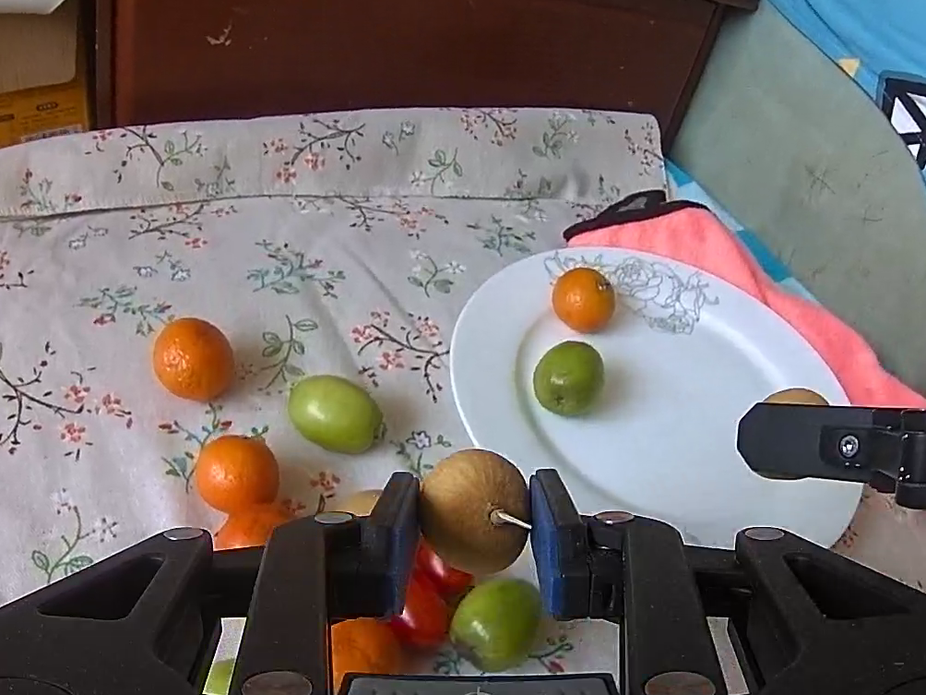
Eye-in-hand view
If the camera pans right, does the white plate at <692, 353> leave the frame later or earlier than whatever is at the centre right now?
Answer: later
Would the brown fruit at <471, 485> need a longer hook than the green fruit at <328, 411> to pull it in to the camera?
Answer: no
Cutting a taut straight cable from the camera to each object, which object, the green fruit at <328, 411> or the brown fruit at <471, 485>, gets the longer cable?
Answer: the green fruit
Should the camera swing right or left to carry the white plate at <692, 353> away from the centre of the view?
Answer: left
Would moving the gripper leftward in the image take it from the brown fruit at <471, 485> toward the green fruit at <328, 411>?
Answer: yes
If the green fruit at <328, 411> should be pushed toward the brown fruit at <471, 485>, do the fingers go on its right or left side in the camera image?
Answer: left
